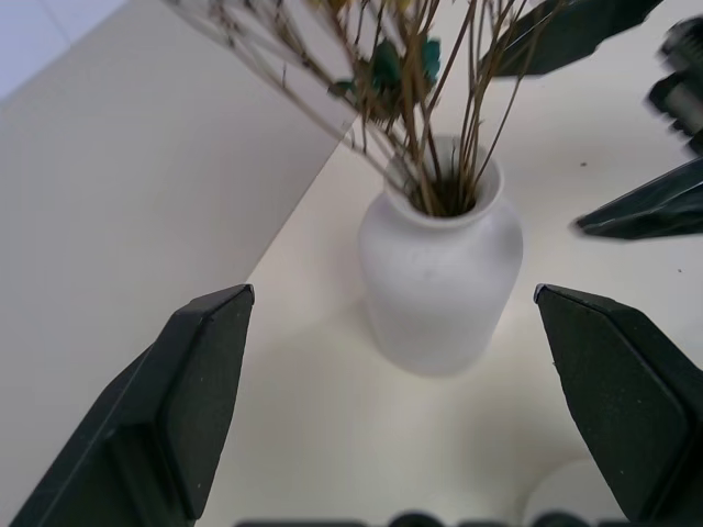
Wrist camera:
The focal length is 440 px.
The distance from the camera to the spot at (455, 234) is 18.2 cm.
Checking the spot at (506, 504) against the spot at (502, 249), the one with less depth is the spot at (502, 249).
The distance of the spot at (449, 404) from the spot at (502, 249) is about 11.5 cm.
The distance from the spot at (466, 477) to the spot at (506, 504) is 2.4 cm.
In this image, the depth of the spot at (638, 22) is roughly 14.4 cm.
